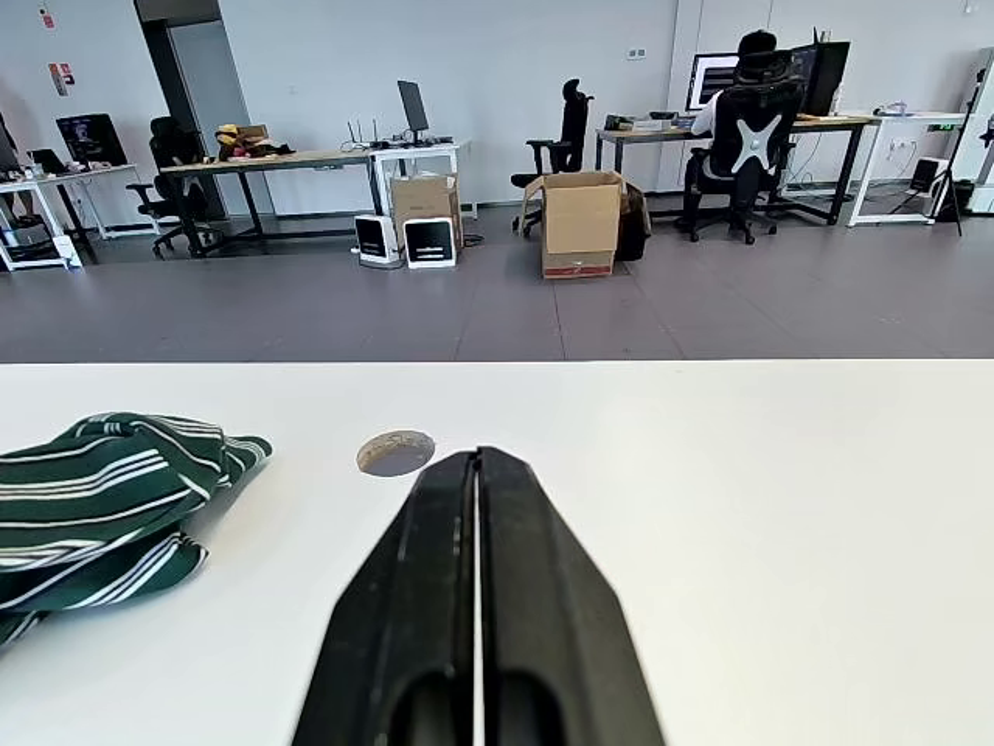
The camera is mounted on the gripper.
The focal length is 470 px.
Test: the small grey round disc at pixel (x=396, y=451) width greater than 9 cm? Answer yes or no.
No
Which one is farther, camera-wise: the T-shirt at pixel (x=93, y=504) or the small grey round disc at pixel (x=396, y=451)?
The small grey round disc
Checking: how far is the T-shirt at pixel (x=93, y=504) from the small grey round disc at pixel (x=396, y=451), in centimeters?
18 cm
